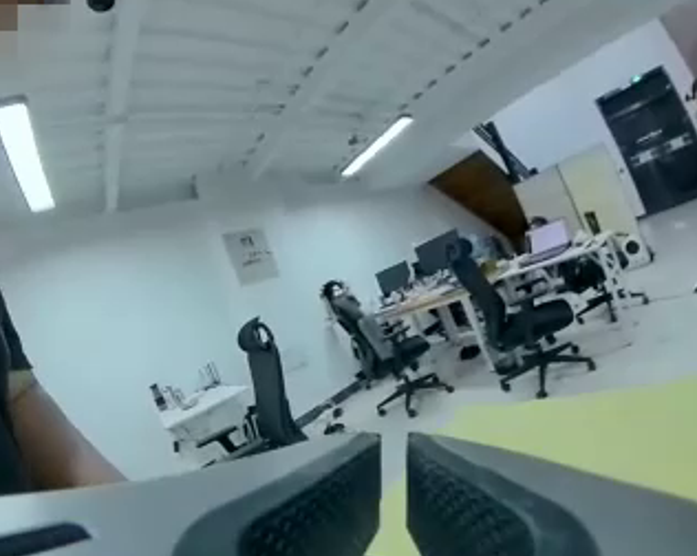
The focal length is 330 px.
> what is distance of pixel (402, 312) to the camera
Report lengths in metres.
3.202 m
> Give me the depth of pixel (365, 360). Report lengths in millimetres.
2880 mm
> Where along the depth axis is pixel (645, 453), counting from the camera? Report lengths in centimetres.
30.2 cm
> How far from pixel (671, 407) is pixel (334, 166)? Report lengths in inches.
197.4 in
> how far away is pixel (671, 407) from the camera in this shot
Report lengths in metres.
0.339 m
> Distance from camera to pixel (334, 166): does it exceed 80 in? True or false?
true
